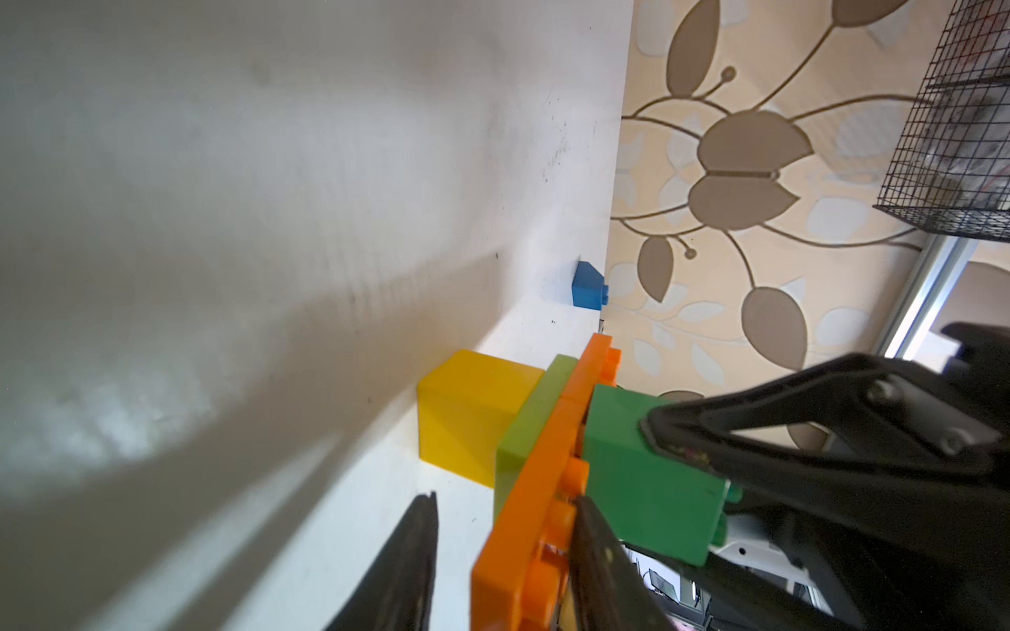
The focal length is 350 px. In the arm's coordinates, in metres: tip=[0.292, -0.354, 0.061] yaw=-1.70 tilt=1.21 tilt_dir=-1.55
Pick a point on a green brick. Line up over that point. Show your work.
Green brick: pixel (650, 485)
Spot straight below the gripper: (375, 470)
Error right in the image ≈ 0.021 m
Error up in the image ≈ 0.003 m
Image right, in the arm's axes = (cos(yaw), sin(yaw)) = (cos(-1.70), sin(-1.70)) = (-0.129, -0.992)
Image up, in the arm's axes = (-sin(yaw), cos(yaw)) = (0.992, -0.129)
Move = error right × image right + error up × image up = 0.021 × (-0.129, -0.992) + 0.003 × (0.992, -0.129) = (0.000, -0.021) m
Goal = tip + move = (0.292, -0.354) + (0.000, -0.021) = (0.292, -0.375) m
Length of the move = √(0.000² + (-0.021)²) = 0.021 m
Lined up before moving (within 0.02 m)? 0.021 ≥ 0.02, so no
